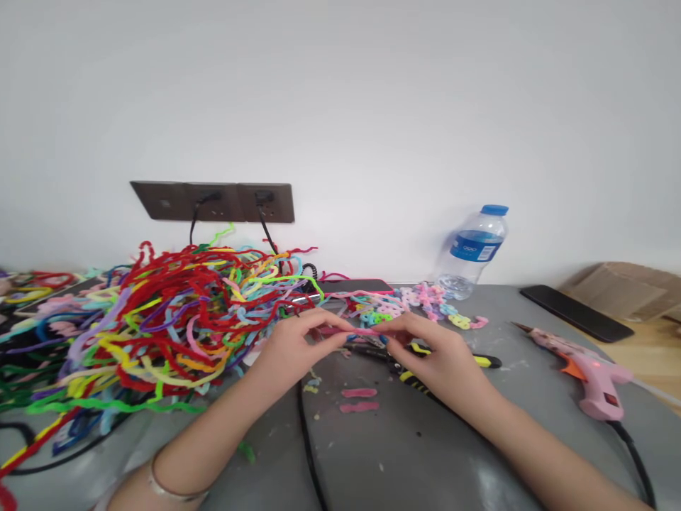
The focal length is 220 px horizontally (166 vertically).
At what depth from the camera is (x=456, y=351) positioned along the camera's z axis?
214 mm

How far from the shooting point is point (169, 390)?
0.828 ft

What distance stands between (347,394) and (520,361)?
0.797 ft

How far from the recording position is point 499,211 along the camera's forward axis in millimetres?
336

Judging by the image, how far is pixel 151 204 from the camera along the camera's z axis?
0.351 m

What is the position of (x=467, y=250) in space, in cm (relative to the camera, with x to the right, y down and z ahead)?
(19.9, -1.0, 36.4)

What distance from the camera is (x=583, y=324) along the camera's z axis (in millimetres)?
419

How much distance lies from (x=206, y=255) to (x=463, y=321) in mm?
424

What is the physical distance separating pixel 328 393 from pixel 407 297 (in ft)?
0.747

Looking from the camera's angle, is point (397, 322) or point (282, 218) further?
point (282, 218)

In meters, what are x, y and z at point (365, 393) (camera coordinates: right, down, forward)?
(0.028, 0.217, 0.263)

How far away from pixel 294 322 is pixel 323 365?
127 millimetres

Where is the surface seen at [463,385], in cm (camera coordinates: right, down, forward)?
(10.8, 15.2, 20.3)

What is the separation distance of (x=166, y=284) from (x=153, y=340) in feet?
0.283

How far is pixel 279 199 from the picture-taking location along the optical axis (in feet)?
1.160

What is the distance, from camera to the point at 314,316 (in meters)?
0.239

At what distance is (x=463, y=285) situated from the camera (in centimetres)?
46.1

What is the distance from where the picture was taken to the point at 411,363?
0.736ft

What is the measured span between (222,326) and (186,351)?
2.04 inches
